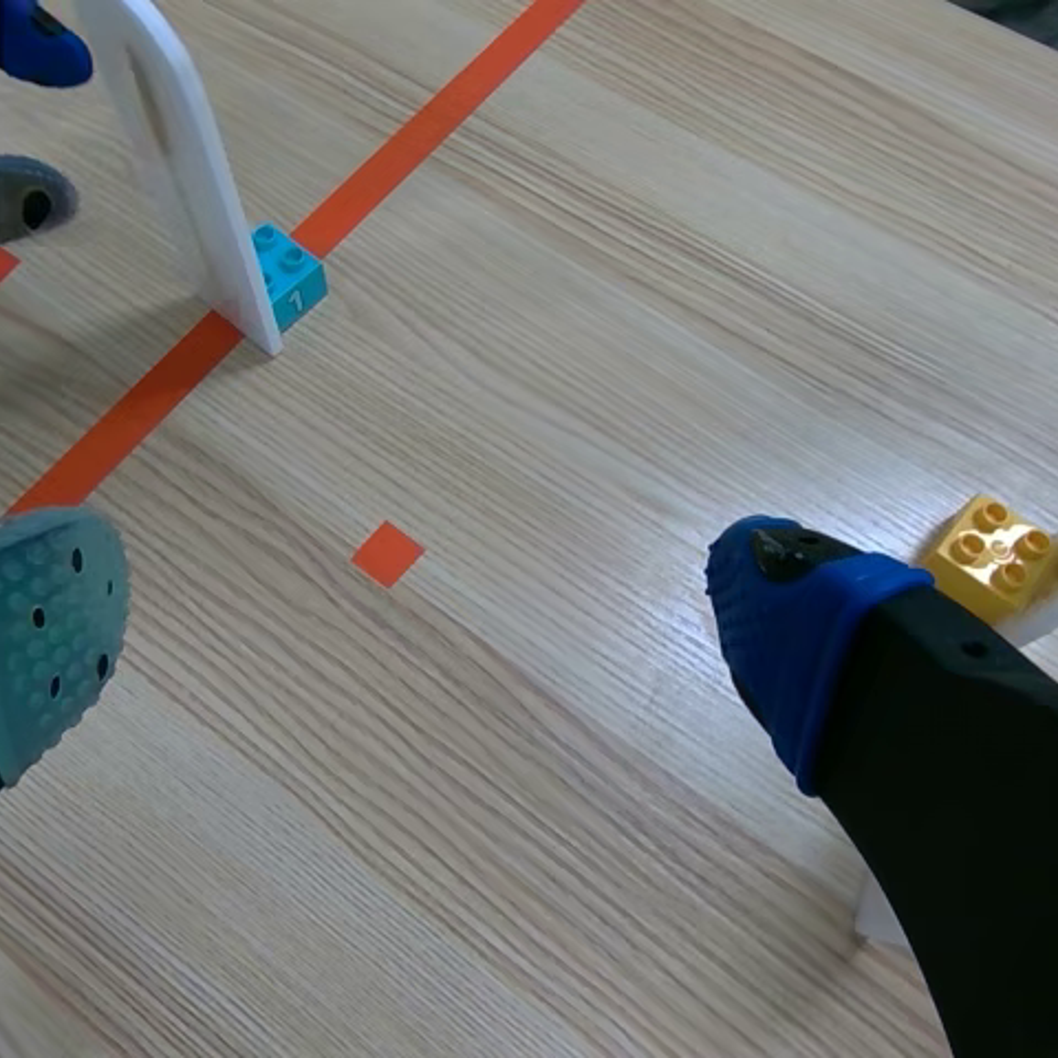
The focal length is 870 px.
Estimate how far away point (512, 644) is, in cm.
30.6
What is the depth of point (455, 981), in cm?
26.6
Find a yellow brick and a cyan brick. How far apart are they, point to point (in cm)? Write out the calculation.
Yellow brick: pixel (999, 552), depth ≈ 29.9 cm
Cyan brick: pixel (289, 278), depth ≈ 34.0 cm
Difference across the image ≈ 27.9 cm
Depth difference = 34.0 - 29.9 = 4.1 cm
Straight-line distance = √(difference across the image² + depth difference²) = √(27.9² + 4.1²) = 28.2 cm
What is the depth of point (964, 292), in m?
0.363
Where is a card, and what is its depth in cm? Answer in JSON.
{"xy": [177, 157], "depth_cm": 26.6}
